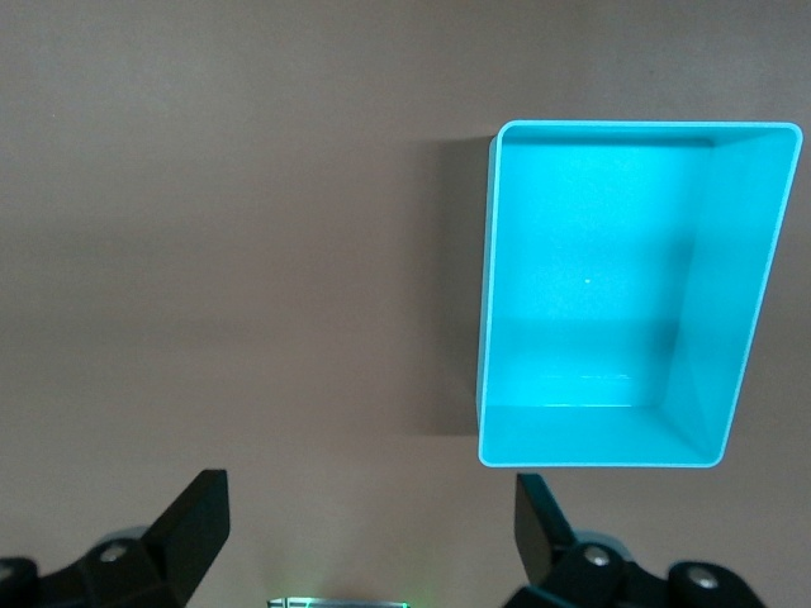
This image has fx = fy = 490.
Q: Exercise: find the lateral displacement from the fingertips to the blue box near (631, 234).
A: For the blue box near (631, 234): 9.5 in right.
Q: In the gripper frame, how far must I translate up or down so I'm aligned with the blue box near (631, 234)?
A: Move 3.7 in up.
Q: How much more forward travel do the fingers need to be level with the blue box near (631, 234)?
A: Roughly 13.6 in ahead of the tips.
